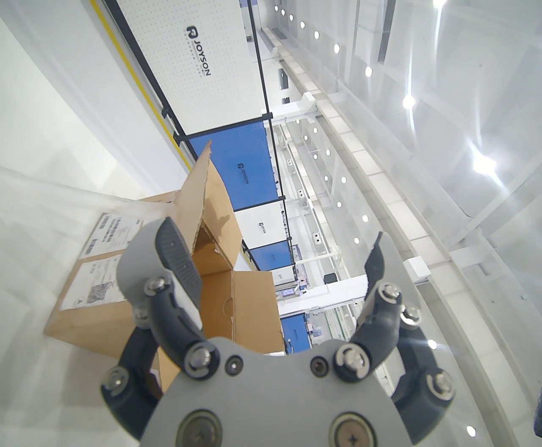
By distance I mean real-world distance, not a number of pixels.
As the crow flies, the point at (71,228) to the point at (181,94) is 2.3m.
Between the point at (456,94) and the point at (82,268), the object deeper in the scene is the point at (456,94).
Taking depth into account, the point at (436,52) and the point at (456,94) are 0.9m apart.
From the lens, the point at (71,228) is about 0.3m away.
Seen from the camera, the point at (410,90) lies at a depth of 4.3m.
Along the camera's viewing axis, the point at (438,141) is 4.1m out.
